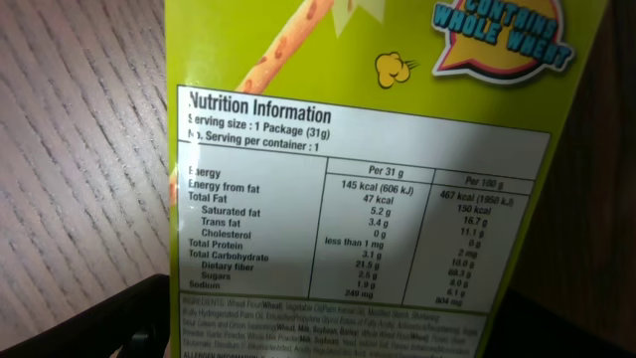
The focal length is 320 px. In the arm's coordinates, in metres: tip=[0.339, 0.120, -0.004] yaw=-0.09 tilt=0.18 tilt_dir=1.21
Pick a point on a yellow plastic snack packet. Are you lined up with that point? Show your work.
Yellow plastic snack packet: at (368, 112)
Where the gripper would land: (317, 293)
Error right in the picture ~ 0.008 m
Error up in the picture ~ 0.055 m
Picture right, in the arm's axes = (cos(yaw), sin(yaw)) = (cos(-0.09), sin(-0.09)) = (0.996, -0.090)
Picture up, in the arm's axes = (-sin(yaw), cos(yaw)) = (0.090, 0.996)
Move = error right * picture right + error up * picture up = 0.008 * (0.996, -0.090) + 0.055 * (0.090, 0.996) = (0.013, 0.054) m
Goal = tip + move = (0.339, 0.120) + (0.013, 0.054) = (0.352, 0.174) m
Length of the move = sqrt(0.013**2 + 0.054**2) = 0.056 m
Lined up (within 0.02 m)? 0.056 >= 0.02, so no
